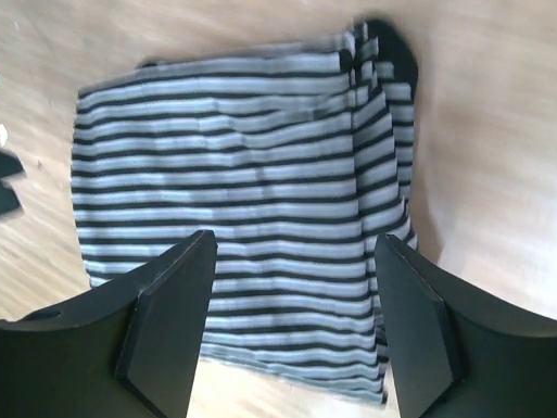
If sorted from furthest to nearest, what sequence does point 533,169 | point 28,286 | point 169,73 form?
point 28,286 > point 169,73 > point 533,169

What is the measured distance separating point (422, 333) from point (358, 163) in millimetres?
107

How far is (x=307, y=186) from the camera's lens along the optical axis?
196 millimetres

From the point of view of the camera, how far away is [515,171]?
0.18 metres

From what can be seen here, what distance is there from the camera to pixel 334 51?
0.17 metres

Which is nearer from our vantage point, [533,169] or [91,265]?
[533,169]

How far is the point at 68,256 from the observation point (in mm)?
354

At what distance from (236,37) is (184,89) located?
0.05 metres

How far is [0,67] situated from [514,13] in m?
0.35

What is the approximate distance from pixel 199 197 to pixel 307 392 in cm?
14.8

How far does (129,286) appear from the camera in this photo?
9.4 centimetres

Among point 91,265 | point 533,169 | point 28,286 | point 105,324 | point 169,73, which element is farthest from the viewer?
point 28,286

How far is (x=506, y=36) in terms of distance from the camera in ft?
0.56

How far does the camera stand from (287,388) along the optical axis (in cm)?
28.4

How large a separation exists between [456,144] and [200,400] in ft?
0.85

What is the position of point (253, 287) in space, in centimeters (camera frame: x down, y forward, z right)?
(4.0, 22.3, -1.3)

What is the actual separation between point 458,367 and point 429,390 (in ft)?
0.06

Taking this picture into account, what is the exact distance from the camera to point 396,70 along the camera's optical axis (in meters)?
0.18

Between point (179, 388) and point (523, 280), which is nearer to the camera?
point (179, 388)

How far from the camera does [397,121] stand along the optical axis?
0.19 meters

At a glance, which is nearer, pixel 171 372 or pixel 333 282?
pixel 171 372

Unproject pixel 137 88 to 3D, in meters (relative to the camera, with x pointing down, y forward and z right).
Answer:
(-0.063, 0.222, -0.073)

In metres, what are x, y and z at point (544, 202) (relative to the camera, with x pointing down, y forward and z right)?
(-0.003, 0.181, 0.118)
